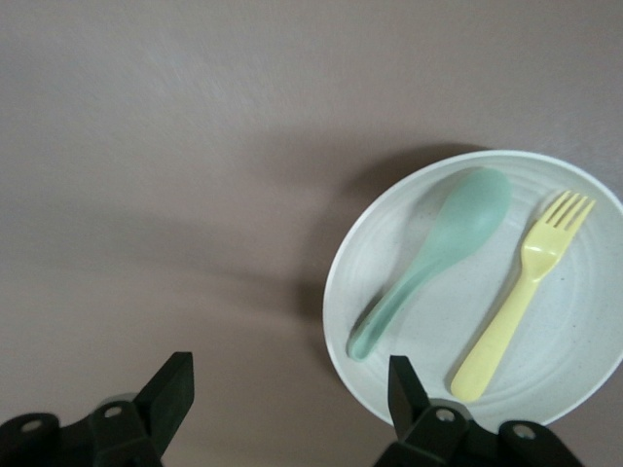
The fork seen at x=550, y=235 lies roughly 16.9 cm from the fingertips.
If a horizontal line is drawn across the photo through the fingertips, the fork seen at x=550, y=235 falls above it.
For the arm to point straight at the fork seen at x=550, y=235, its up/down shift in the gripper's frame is 5.8 cm up.
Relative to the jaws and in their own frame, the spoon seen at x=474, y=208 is 9.8 cm right, 7.4 cm up and 4.9 cm forward.
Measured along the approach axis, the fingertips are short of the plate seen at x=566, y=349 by 7.5 cm.
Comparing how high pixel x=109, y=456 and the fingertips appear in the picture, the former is lower.
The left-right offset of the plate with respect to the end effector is 17.1 cm right.
